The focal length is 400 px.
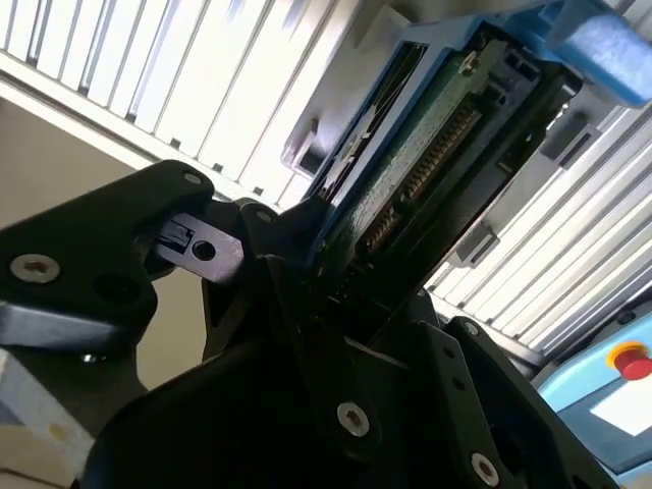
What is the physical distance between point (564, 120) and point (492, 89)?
28.6 cm

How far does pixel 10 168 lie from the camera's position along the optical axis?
1.180 feet

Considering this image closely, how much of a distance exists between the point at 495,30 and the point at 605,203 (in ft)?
1.137

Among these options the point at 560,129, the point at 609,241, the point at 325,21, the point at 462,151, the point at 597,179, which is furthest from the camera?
the point at 609,241

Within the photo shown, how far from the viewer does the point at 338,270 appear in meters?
0.106

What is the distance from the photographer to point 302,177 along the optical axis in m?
0.357

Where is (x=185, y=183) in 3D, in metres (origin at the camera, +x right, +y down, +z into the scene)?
(-0.035, -0.016, 0.100)

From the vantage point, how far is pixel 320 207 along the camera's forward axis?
0.451ft

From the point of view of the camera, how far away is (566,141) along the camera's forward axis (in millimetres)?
315

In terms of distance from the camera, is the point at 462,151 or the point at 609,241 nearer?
the point at 462,151

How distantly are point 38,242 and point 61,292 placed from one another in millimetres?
12

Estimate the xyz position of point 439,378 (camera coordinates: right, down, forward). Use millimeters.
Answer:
(23, 27, 82)

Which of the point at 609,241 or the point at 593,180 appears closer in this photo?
the point at 593,180

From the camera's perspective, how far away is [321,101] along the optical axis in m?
0.320

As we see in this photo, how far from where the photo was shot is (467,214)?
96 millimetres

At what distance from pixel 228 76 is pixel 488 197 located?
281mm

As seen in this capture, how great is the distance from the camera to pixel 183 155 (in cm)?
34.9

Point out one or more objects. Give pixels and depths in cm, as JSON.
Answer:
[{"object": "disk", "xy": [423, 153], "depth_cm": 9.6}]
